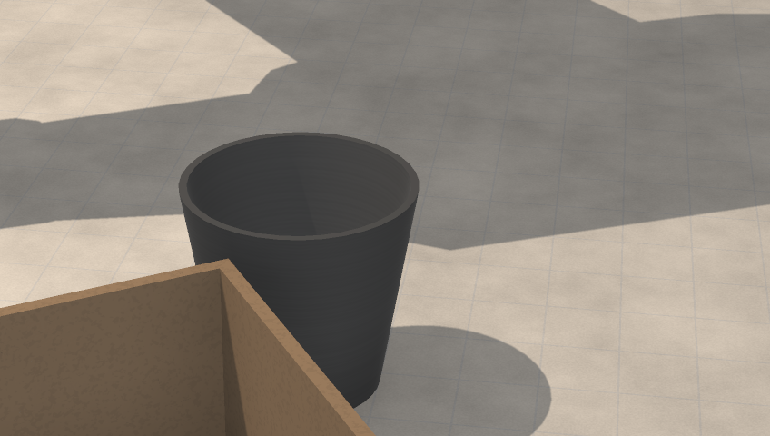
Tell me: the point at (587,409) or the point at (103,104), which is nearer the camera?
point at (587,409)
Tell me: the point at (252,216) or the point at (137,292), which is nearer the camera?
point at (137,292)
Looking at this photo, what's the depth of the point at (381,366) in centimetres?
66
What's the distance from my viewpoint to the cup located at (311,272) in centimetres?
61
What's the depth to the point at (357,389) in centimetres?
65
